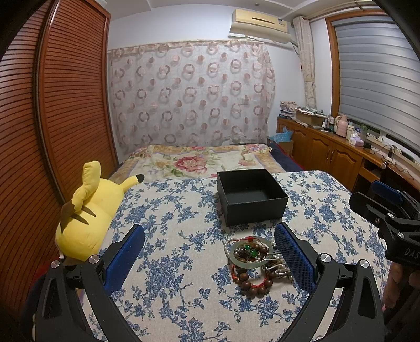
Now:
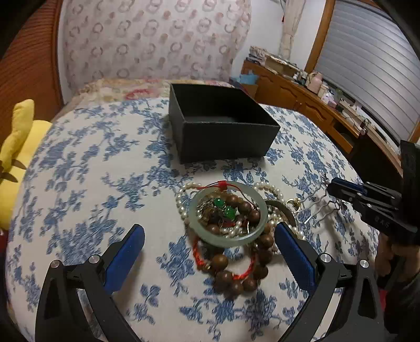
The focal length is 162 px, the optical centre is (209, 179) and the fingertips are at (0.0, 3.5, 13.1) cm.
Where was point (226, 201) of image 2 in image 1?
[252, 247]
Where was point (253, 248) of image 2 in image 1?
[266, 271]
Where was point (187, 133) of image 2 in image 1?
[229, 210]
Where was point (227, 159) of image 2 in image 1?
[256, 222]
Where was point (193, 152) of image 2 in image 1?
[234, 220]
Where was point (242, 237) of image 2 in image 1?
[258, 262]
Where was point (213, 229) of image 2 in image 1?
[242, 260]
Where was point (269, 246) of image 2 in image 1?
[276, 270]
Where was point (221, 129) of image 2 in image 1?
[251, 205]
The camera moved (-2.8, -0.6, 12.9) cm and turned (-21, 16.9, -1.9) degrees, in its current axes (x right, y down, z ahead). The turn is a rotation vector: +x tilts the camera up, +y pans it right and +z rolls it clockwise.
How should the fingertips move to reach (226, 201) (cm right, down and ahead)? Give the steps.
Match in image 1: (252, 247)
Lens distortion: too large to triangulate
Estimated depth ≈ 15.3 cm
Right of the camera = (x − centre x) × depth / focal length = (226 − 209) × 15.3 / 162 = 1.6 cm
Down from the camera = (y − centre y) × depth / focal length = (201 − 179) × 15.3 / 162 = 2.1 cm
From the fingertips = (right, down, depth) − fingertips = (1.6, 2.1, 15.3) − (0.0, 3.5, 13.1) = (1.6, -1.4, 2.2) cm
Between the fingers? no
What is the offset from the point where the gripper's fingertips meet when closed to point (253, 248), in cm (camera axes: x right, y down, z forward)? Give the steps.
Match in image 1: (266, 271)
Lens distortion: too large to triangulate
Estimated depth ≈ 13.3 cm
Right of the camera ≈ 4.0 cm
Down from the camera ≈ 6.3 cm
From the fingertips = (right, down, depth) − fingertips = (4.0, 6.3, 13.3) − (0.0, 3.5, 13.1) = (4.0, 2.8, 0.2) cm
Between the fingers? no
